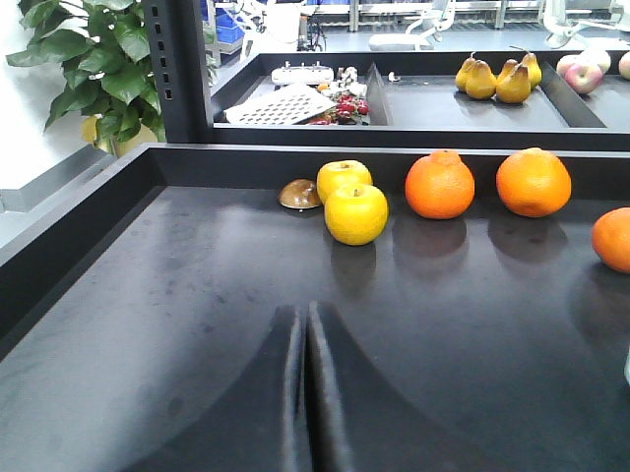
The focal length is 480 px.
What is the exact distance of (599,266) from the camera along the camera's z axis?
589 millimetres

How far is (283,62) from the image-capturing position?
4.950 feet

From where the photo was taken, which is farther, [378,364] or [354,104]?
[354,104]

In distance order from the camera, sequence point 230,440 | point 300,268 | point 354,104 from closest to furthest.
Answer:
point 230,440
point 300,268
point 354,104

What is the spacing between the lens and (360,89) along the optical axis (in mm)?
1269

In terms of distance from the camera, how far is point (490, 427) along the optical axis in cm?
39.5

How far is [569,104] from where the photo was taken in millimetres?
1111

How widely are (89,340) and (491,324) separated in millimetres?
414

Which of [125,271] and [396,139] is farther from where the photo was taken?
[396,139]

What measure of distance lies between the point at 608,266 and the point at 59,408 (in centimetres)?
61.1

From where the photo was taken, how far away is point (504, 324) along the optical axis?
50.3cm

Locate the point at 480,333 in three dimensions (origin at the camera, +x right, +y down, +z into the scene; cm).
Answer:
(17.9, 11.8, 49.2)

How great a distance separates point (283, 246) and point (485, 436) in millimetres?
346

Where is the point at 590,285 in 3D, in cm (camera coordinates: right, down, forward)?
(32.7, 7.8, 55.7)

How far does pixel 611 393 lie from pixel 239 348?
335 mm

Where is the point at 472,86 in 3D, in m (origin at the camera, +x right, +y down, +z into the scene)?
(0.430, -0.332, 1.236)

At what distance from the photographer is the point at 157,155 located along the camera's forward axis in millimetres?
816

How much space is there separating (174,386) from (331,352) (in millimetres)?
396

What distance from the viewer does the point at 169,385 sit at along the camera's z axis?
1.462 ft

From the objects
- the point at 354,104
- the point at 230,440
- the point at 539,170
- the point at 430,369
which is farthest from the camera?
the point at 354,104

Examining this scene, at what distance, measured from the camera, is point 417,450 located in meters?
0.061

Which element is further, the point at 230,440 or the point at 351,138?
the point at 351,138

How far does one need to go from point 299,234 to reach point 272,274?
10.4 centimetres
